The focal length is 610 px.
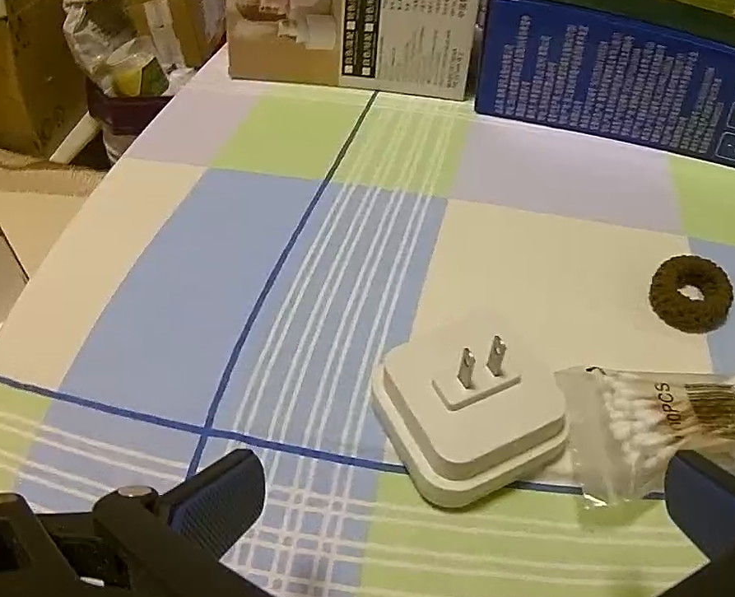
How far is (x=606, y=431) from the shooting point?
22.0 centimetres

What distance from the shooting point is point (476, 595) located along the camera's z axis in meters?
0.192

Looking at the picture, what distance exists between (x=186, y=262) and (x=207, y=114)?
0.495ft

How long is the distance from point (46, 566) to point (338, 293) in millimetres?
228

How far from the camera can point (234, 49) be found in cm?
42.3

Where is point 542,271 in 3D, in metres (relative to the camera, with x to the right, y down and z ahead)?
(0.089, -0.014, 0.306)

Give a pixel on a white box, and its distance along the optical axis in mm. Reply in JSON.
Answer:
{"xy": [355, 3], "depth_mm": 386}

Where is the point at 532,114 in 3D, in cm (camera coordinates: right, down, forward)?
(11.2, -12.9, 40.4)

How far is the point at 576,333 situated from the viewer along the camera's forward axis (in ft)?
0.906

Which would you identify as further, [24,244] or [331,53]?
[24,244]

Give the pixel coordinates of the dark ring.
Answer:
(690, 292)

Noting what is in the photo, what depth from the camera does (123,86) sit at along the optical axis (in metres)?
0.894

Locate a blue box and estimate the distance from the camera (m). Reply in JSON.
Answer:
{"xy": [656, 100], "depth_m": 0.372}

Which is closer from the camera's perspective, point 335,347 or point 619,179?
point 335,347

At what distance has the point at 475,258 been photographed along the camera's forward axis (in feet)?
1.022

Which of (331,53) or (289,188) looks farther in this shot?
(331,53)

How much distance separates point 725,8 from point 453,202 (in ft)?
0.736

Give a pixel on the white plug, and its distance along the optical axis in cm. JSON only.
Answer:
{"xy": [471, 422], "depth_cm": 20.9}

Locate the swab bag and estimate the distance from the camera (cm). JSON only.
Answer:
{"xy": [656, 422], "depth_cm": 21.3}

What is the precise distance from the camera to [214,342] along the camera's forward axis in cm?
27.0

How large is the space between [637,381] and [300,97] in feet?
1.009

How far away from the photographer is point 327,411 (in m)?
0.246
